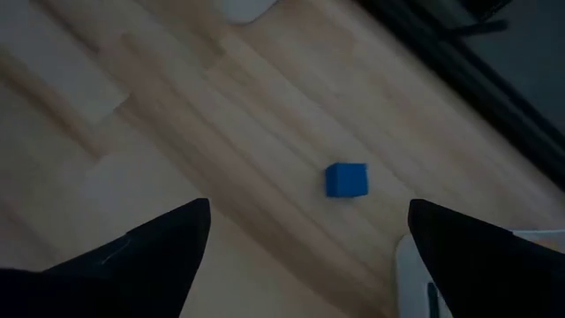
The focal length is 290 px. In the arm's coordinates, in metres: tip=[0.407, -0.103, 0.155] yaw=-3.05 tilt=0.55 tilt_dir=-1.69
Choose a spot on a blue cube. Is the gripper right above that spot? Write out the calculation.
Blue cube: pixel (345, 179)
Where the gripper would land: (274, 210)
Error right in the picture ≈ 0.062 m
Error up in the picture ≈ 0.027 m
Picture right, in the arm's axes = (cos(yaw), sin(yaw)) = (cos(-3.05), sin(-3.05)) = (-0.996, -0.091)
Picture up, in the arm's axes = (-sin(yaw), cos(yaw)) = (0.091, -0.996)
Move = error right × picture right + error up × picture up = 0.062 × (-0.996, -0.091) + 0.027 × (0.091, -0.996) = (-0.059, -0.033) m
Target = tip + move = (0.407, -0.103) + (-0.059, -0.033) = (0.348, -0.136) m
Distance to move = √((-0.059)² + (-0.033)²) = 0.068 m
Lined up (within 0.02 m)? 0.068 ≥ 0.02, so no
